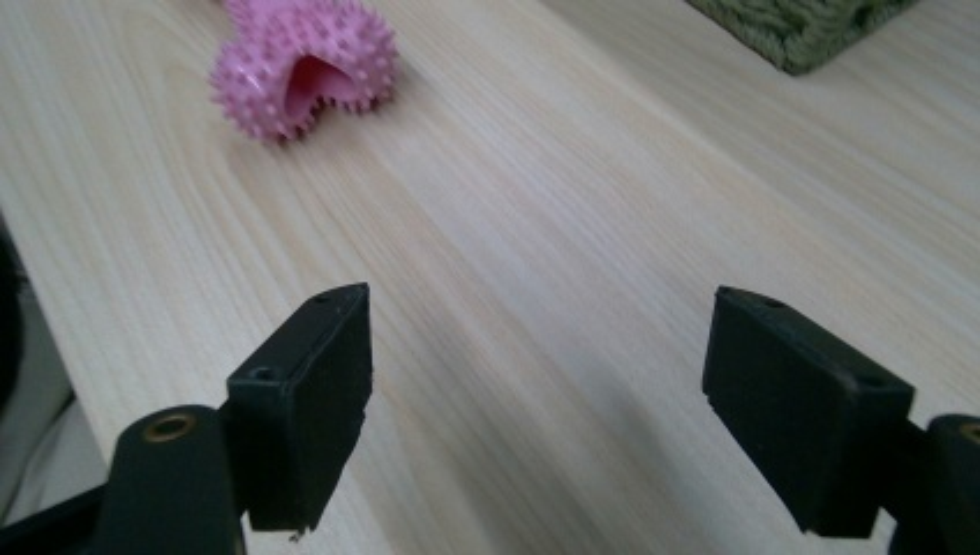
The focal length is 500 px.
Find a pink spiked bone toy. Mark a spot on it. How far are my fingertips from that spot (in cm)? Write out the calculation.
Where the fingertips would meet: pixel (529, 306), depth ≈ 11.2 cm
Pink spiked bone toy: pixel (310, 52), depth ≈ 15.0 cm
Forward = object depth - fingertip depth = 15.0 - 11.2 = 3.8 cm
Right of the fingertips ≈ -6.2 cm
Down from the fingertips ≈ -7.4 cm
Distance = √(forward² + right² + down²) = √(3.8² + (-6.2)² + (-7.4)²) = 10.4 cm
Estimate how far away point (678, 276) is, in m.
0.142
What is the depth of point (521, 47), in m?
0.182
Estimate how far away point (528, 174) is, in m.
0.159
